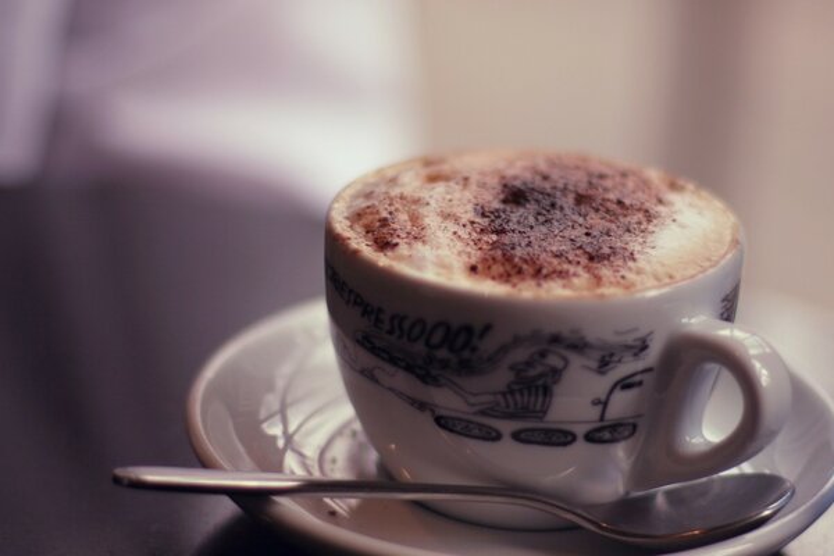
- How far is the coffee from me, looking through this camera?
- 0.33 m
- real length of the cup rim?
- 0.09 m
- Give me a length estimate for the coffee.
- 0.09 m
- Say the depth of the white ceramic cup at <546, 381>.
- 0.31 m
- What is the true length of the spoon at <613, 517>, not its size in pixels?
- 0.14 m
